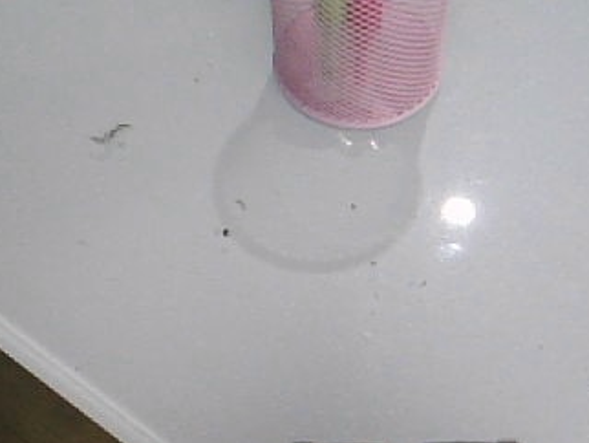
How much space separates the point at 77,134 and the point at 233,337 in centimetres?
12.6

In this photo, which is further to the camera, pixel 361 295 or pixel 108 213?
pixel 108 213

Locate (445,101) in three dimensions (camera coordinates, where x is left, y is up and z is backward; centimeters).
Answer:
(-7.2, 5.8, -43.0)

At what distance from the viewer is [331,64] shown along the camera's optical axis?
39.1cm

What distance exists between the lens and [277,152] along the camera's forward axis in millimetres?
418

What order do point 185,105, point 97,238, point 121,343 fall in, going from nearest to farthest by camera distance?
1. point 121,343
2. point 97,238
3. point 185,105

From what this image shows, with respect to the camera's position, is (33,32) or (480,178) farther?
(33,32)

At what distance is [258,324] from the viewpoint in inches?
14.67

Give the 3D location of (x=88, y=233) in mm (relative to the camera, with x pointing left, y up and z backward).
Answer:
(87, -5, -399)

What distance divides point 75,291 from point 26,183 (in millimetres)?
60

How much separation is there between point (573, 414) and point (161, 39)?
0.865ft

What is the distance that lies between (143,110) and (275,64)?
0.065 m

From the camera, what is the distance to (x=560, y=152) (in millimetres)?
412

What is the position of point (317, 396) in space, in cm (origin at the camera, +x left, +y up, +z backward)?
(-0.9, -6.9, -35.5)

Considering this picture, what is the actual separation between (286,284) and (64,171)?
11.4cm

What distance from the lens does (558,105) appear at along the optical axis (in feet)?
1.401

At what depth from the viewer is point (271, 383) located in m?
0.359

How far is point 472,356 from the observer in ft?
1.184

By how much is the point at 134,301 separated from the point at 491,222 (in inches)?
6.18

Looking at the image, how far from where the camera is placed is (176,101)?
43.5cm

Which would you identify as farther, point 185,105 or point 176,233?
point 185,105

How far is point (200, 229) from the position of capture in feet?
1.306

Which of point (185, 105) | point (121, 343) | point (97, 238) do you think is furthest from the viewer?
point (185, 105)
